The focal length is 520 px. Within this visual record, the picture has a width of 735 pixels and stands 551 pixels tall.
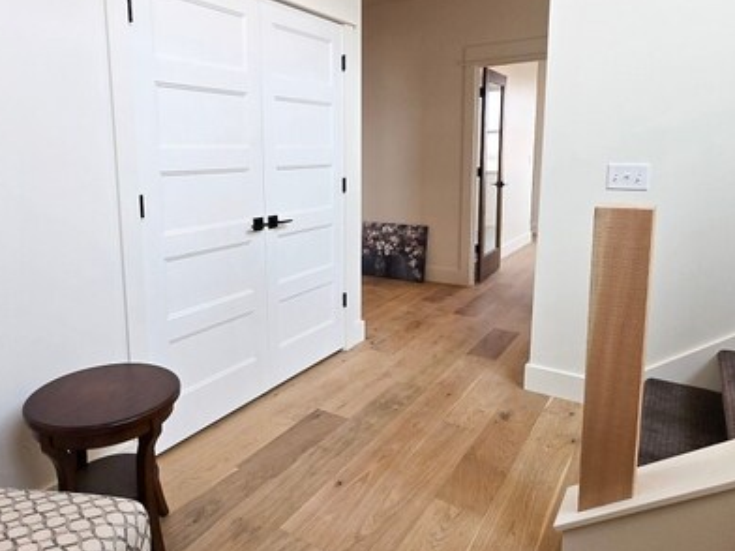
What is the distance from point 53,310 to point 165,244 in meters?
0.51

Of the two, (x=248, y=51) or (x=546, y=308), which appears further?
(x=546, y=308)

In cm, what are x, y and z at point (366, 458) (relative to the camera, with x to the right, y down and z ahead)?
(-2, 76, 228)

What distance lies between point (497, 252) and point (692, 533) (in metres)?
4.49

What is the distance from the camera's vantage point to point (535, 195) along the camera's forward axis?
8.18m

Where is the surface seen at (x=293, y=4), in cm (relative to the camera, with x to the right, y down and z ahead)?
(-39, -141, 255)

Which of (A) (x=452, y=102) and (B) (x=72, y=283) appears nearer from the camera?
(B) (x=72, y=283)

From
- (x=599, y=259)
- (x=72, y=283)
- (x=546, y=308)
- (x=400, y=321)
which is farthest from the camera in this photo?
(x=400, y=321)

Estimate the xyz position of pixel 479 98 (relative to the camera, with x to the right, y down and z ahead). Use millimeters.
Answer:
(992, -1635, 4736)

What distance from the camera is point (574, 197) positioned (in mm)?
2619

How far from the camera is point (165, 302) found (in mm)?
2147

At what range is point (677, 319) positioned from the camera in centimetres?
258

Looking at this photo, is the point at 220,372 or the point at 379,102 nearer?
the point at 220,372

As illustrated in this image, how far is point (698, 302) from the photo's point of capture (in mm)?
2522

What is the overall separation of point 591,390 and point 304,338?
176 cm

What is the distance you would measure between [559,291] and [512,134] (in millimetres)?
4041

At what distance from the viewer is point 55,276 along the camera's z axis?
5.65ft

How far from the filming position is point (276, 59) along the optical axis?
99.0 inches

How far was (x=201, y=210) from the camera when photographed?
223 centimetres

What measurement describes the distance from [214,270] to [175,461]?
0.83 m

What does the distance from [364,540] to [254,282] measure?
128 cm

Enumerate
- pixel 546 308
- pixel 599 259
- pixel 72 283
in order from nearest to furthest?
pixel 599 259
pixel 72 283
pixel 546 308

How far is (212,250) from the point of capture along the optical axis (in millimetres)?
2326
